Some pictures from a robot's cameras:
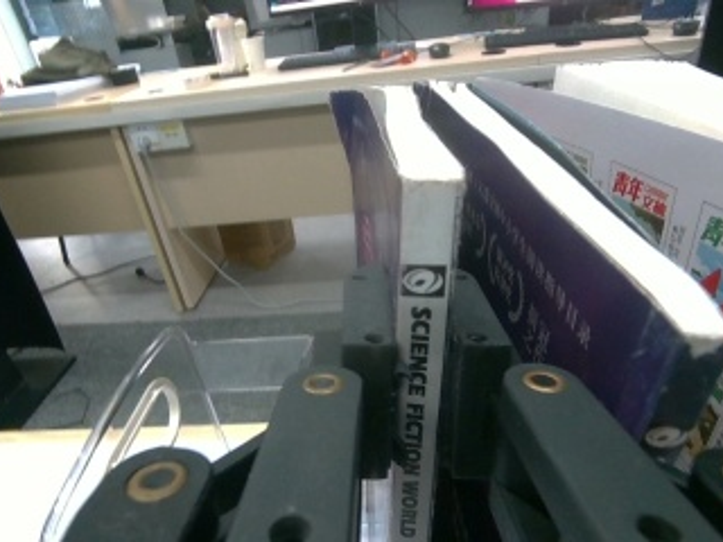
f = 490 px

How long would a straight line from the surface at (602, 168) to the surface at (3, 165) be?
1.82 metres.
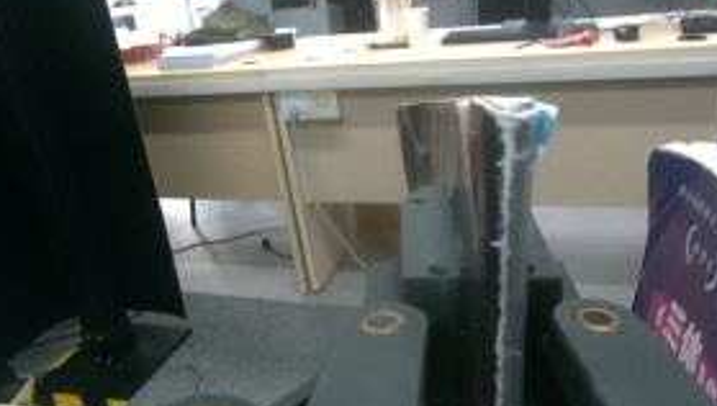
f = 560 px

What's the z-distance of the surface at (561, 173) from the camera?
1.39 metres.
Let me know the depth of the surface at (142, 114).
1.75 metres.
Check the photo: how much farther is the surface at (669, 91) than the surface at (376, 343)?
1.15 metres.
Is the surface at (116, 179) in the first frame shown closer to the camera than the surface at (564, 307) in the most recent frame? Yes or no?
No.
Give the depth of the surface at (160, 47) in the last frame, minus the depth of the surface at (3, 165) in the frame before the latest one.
0.38 metres.
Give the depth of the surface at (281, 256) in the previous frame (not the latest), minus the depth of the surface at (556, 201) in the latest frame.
0.60 metres.
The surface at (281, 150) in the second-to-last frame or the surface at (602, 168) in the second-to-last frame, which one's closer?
The surface at (602, 168) in the second-to-last frame.
